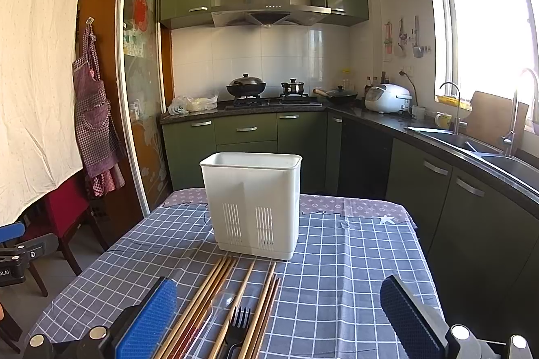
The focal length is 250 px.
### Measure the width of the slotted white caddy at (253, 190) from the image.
13.9 centimetres

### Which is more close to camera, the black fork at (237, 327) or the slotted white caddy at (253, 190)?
the black fork

